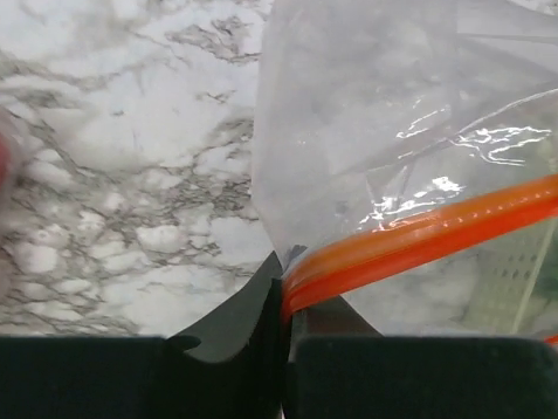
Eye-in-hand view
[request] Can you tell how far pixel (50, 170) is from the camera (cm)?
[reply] About 37.5 centimeters.
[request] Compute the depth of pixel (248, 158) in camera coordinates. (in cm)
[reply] Roughly 40.2 centimeters.
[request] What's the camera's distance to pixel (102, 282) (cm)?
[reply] 37.7 centimeters from the camera.
